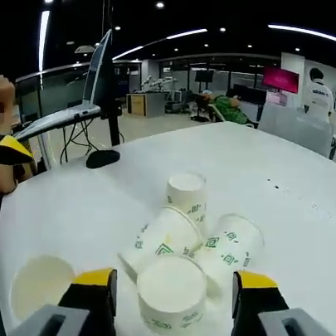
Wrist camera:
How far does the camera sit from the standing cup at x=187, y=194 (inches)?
The camera is 8.6 in from the standing cup at x=187, y=194.
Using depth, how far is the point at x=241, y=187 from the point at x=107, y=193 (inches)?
Around 11.9 in.
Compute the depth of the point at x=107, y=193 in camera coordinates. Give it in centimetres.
The point at x=107, y=193 sits about 35.7 cm away.
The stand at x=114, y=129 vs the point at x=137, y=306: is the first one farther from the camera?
yes
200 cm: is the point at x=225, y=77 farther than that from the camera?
yes
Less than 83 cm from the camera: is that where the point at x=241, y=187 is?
yes
